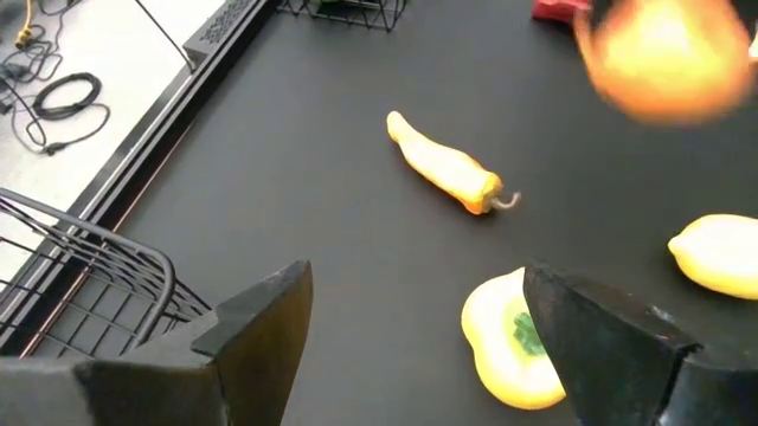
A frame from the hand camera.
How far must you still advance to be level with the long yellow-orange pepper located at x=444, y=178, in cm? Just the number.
20.5
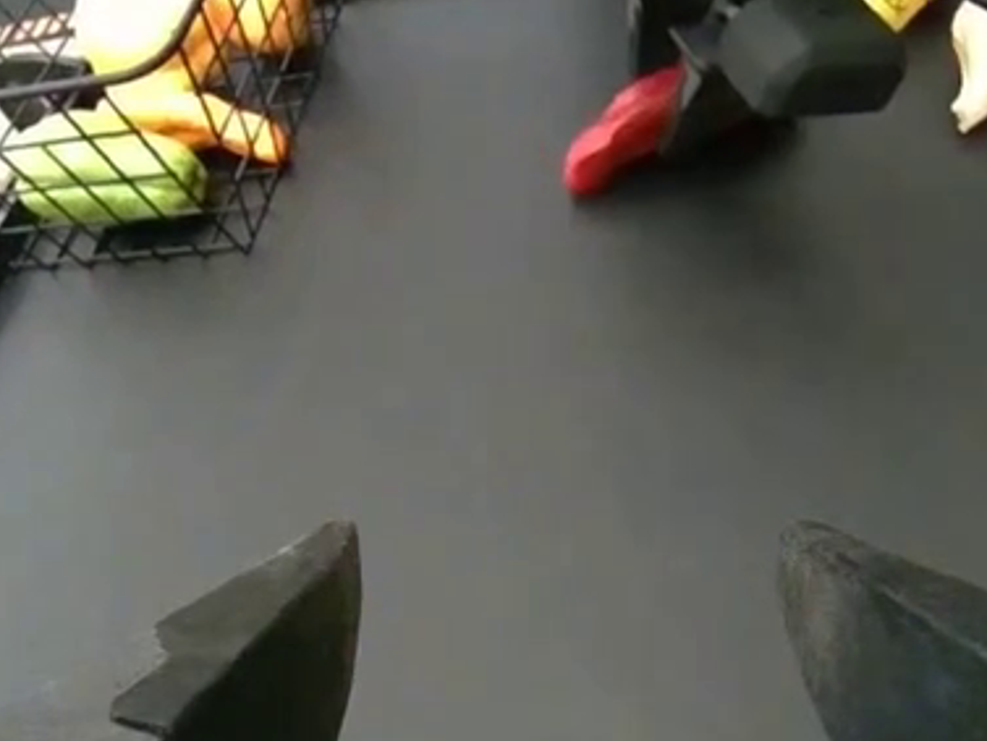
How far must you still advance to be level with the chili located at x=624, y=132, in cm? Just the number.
31.6
